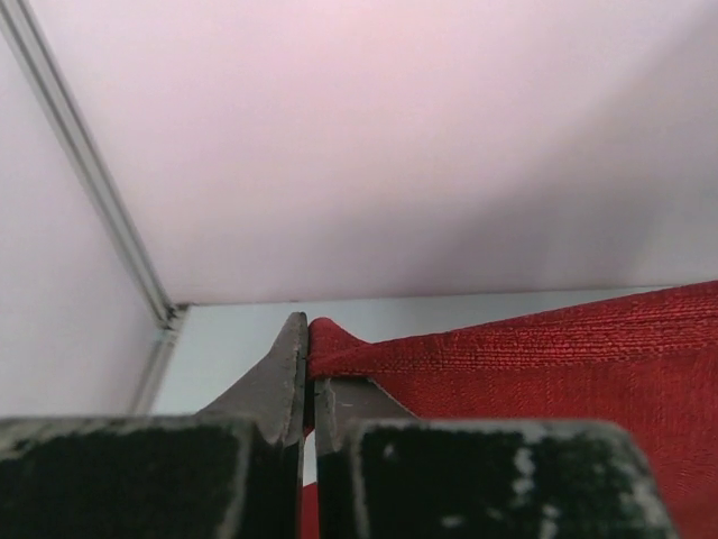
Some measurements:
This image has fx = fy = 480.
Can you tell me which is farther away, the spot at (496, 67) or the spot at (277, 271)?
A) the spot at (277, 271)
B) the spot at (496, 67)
A
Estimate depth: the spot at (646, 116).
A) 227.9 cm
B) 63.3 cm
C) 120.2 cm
B
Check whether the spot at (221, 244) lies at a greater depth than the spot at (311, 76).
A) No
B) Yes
B
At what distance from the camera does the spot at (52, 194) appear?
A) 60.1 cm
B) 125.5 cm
A
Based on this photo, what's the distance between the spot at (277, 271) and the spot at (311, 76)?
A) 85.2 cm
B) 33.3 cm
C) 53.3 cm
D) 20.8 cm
B
